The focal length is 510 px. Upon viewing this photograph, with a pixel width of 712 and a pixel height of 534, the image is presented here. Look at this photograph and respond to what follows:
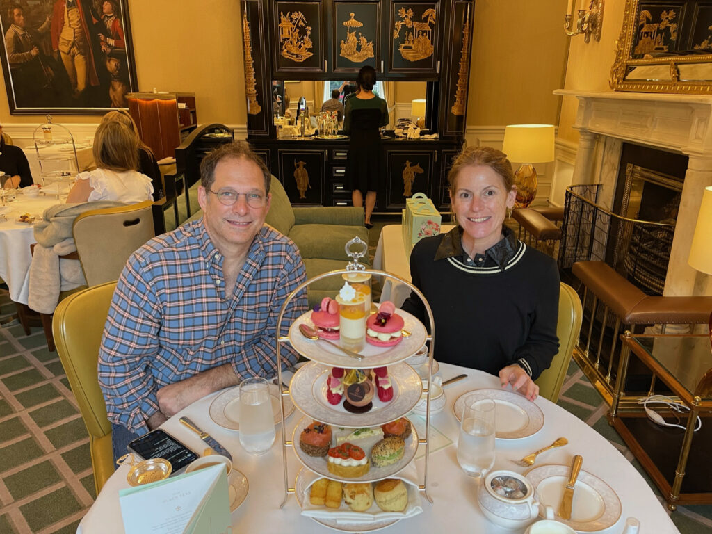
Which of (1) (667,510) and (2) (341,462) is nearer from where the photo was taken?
(2) (341,462)

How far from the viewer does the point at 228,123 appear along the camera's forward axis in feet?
20.1

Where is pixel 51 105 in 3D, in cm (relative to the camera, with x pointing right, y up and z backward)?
(-358, 190, -599)

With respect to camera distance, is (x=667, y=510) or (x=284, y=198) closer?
(x=667, y=510)

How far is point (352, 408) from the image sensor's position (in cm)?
89

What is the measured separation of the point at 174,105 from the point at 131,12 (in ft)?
4.51

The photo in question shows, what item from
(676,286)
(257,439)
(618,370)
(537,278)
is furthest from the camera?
(676,286)

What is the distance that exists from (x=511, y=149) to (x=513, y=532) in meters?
3.90

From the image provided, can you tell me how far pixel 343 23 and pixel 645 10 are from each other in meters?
2.83

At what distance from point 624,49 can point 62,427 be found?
442 cm

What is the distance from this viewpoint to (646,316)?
2.36 metres

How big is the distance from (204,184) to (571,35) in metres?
4.42

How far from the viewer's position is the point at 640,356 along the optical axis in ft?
6.92

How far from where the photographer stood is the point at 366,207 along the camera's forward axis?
217 inches

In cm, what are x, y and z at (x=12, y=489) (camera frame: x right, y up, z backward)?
(-134, -87, -199)

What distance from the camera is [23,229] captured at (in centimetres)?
285

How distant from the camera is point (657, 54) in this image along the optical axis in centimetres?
348

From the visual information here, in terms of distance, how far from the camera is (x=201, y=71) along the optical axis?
595 centimetres

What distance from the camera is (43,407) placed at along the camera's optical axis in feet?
8.21

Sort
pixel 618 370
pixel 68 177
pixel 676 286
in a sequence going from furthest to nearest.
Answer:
pixel 68 177 → pixel 676 286 → pixel 618 370

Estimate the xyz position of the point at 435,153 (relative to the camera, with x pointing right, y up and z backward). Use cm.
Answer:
(86, 123, -553)

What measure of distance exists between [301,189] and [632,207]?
128 inches

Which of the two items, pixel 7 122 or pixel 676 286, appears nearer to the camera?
pixel 676 286
